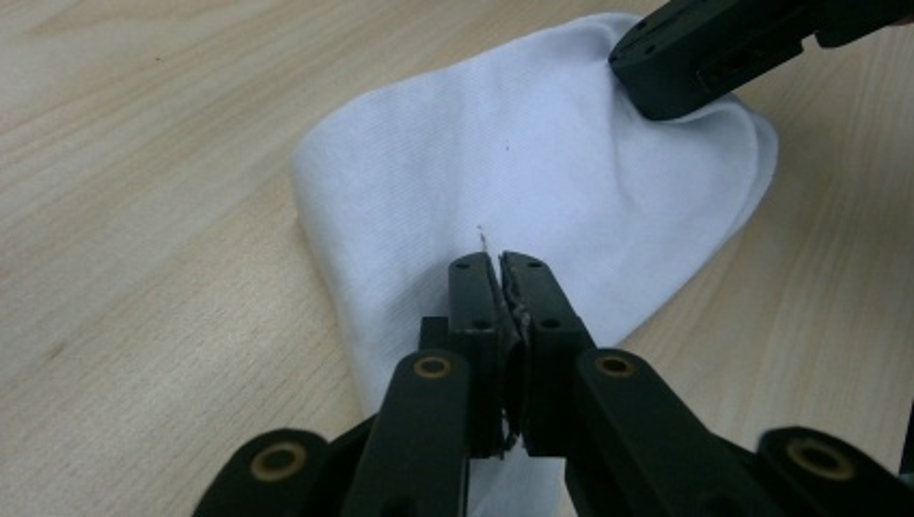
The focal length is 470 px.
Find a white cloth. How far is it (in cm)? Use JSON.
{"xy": [503, 149], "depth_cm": 11.3}
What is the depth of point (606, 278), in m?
0.112
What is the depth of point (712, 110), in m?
0.144
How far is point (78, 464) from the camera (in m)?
0.092
